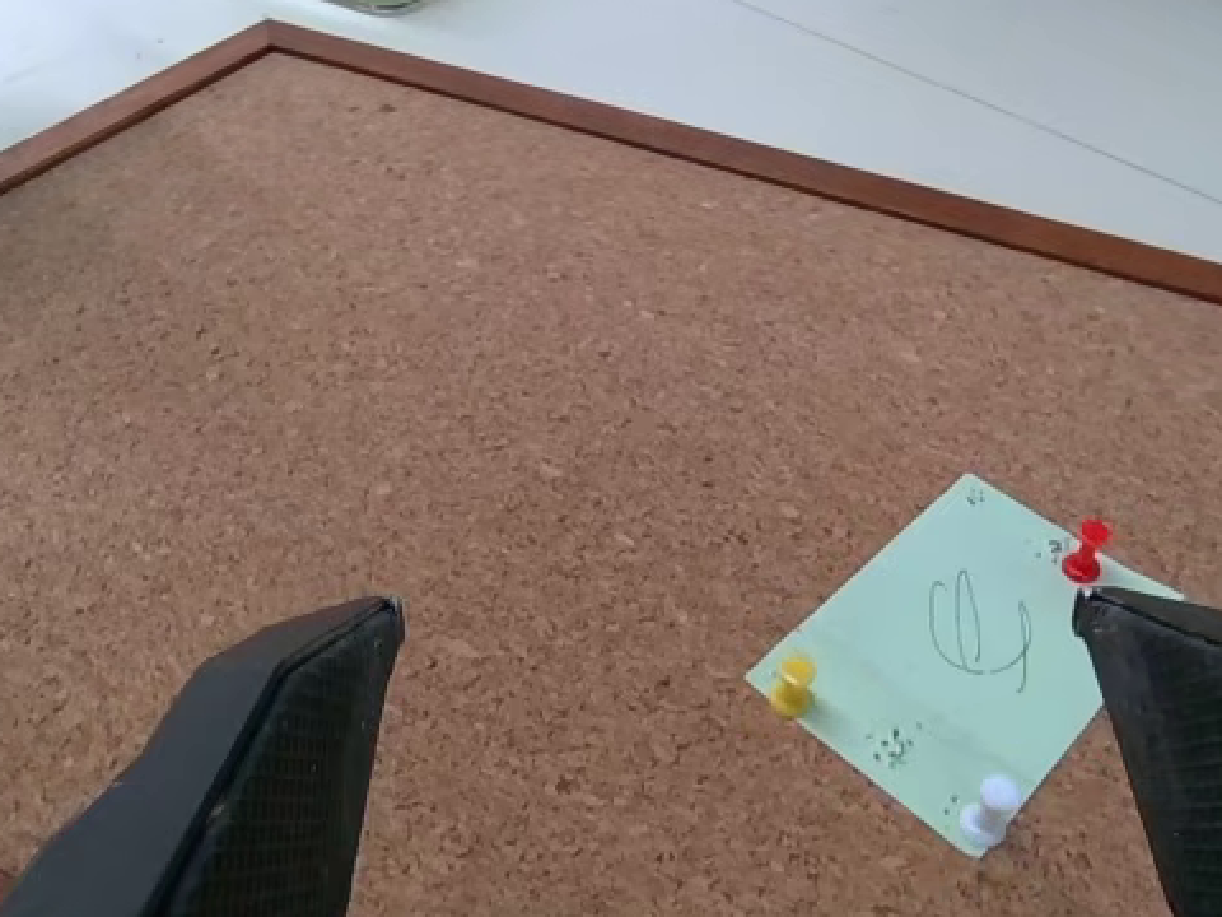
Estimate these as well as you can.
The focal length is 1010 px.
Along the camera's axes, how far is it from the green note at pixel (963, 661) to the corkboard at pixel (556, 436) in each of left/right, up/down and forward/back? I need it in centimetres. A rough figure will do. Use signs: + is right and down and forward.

[-8, -5, 4]

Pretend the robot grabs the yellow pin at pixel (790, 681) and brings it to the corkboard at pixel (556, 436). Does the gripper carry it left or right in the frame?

left

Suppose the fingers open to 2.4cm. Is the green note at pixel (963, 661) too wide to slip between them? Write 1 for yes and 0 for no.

1

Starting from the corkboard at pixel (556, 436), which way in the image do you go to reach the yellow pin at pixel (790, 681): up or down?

down

